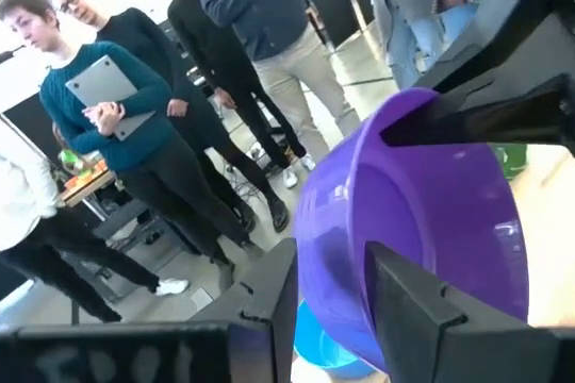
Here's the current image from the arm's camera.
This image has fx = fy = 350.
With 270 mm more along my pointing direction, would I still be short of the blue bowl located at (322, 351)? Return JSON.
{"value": false}
